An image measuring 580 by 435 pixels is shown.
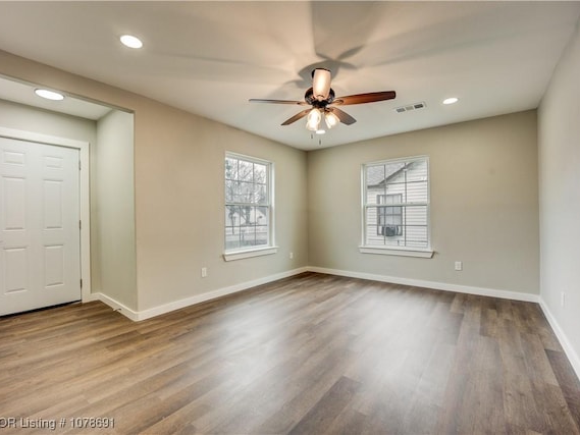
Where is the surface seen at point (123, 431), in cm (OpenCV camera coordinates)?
(-91, 117, 152)

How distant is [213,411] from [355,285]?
337cm

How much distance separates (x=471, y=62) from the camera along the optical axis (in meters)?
2.60

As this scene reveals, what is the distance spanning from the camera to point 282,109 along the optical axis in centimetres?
361

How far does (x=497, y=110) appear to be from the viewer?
382cm

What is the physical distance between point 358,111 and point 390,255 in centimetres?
252

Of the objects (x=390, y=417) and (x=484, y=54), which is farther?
(x=484, y=54)

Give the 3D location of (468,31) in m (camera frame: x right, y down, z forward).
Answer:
(1.34, -1.40, 2.15)

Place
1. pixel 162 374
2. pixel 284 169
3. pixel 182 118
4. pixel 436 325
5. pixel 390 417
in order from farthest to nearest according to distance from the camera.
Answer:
pixel 284 169, pixel 182 118, pixel 436 325, pixel 162 374, pixel 390 417

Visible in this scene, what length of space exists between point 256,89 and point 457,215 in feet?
11.4

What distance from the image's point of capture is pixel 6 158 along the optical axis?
10.6 ft

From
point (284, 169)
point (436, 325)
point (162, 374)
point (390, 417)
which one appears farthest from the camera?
point (284, 169)

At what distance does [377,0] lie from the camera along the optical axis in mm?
1796

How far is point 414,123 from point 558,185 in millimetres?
2025

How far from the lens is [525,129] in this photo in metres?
3.85

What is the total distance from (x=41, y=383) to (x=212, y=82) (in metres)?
2.90

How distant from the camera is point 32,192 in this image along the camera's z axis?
3438 millimetres

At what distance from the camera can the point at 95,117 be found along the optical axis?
3857 millimetres

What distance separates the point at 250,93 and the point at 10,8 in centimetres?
192

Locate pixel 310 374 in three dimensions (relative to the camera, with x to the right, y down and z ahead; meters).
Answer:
(0.15, 1.17, 2.10)

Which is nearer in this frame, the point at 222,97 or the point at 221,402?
the point at 221,402

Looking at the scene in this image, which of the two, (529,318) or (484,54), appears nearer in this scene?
(484,54)

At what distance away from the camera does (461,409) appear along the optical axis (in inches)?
68.6
